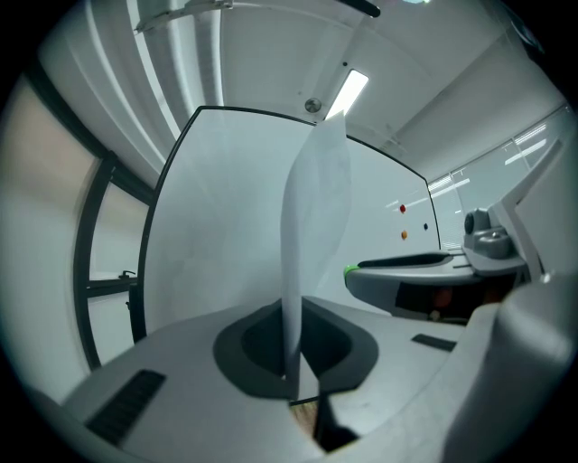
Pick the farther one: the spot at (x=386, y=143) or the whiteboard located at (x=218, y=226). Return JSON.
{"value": "spot at (x=386, y=143)"}

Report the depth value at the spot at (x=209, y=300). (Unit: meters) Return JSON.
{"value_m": 0.243}

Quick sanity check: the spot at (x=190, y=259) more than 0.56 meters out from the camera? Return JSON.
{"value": false}

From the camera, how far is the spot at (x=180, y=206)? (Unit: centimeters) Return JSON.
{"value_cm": 26.6}

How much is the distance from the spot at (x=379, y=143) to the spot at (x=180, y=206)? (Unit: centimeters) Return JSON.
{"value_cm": 311.2}

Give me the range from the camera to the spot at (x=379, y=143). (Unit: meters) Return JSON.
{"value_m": 2.067}

